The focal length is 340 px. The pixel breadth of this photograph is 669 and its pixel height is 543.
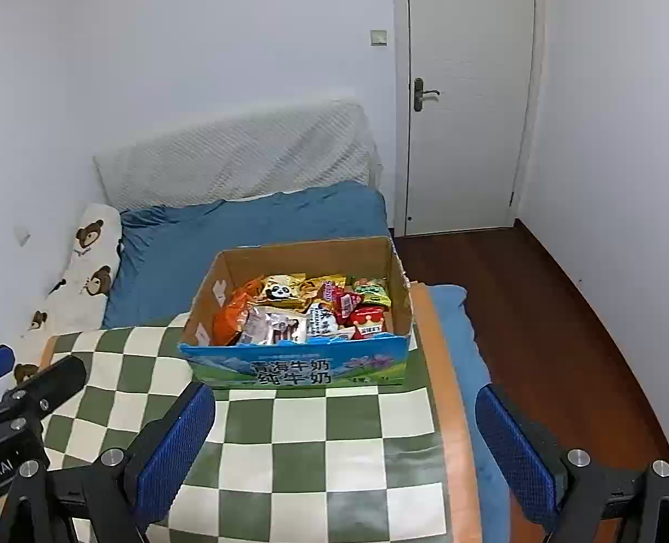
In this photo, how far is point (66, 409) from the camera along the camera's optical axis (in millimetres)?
480

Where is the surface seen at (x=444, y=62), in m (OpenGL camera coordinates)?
(0.585, 1.137, -1.516)

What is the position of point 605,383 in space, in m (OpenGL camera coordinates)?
(1.384, -0.546, -1.259)

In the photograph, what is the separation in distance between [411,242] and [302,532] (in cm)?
198.6

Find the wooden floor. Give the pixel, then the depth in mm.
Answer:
(537,313), 1649 mm

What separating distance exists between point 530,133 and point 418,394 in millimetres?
2049

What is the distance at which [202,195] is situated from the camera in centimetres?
176.3

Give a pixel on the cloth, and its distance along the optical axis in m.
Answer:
(448, 390), 0.478 m

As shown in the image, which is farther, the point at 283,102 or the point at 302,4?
the point at 283,102

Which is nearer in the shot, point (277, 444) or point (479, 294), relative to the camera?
point (277, 444)

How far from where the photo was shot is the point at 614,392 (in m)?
1.208

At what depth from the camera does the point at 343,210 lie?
5.213ft

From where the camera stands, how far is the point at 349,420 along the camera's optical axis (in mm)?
468

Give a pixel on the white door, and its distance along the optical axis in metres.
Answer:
(466,83), 1.602 metres

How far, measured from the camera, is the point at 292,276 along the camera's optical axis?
2.240 ft

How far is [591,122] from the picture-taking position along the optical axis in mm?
1273

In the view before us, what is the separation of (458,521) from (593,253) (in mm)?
1800

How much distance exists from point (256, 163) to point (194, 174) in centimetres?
35.1

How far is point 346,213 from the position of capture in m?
1.569

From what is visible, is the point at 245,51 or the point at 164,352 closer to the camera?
the point at 164,352
